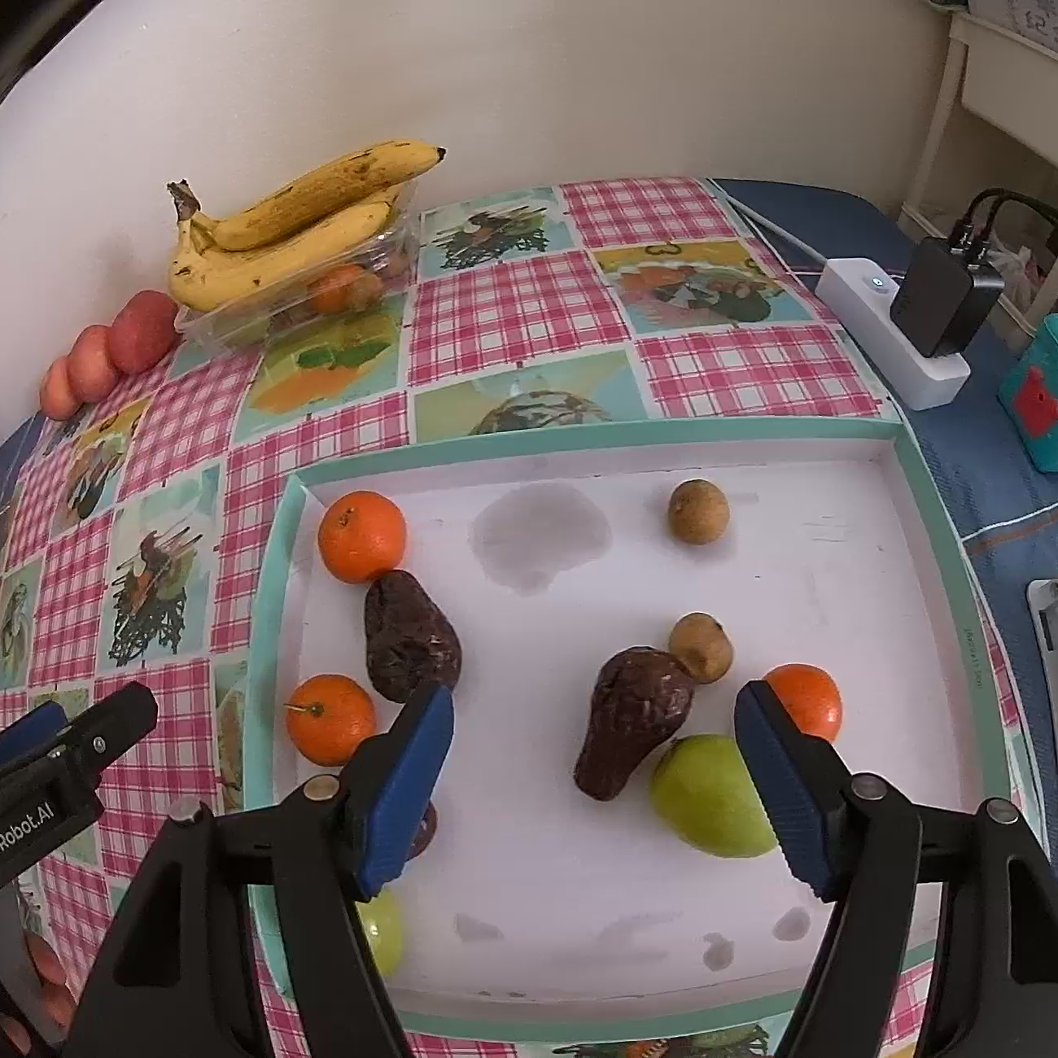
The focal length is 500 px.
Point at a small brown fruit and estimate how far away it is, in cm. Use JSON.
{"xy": [701, 645], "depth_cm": 17.0}
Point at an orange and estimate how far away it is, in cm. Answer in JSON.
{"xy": [806, 701], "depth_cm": 14.9}
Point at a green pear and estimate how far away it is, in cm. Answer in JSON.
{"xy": [711, 796], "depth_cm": 13.7}
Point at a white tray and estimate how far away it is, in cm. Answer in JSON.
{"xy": [805, 570], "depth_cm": 20.2}
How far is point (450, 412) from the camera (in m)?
0.240
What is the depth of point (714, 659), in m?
0.169
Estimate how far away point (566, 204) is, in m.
0.338
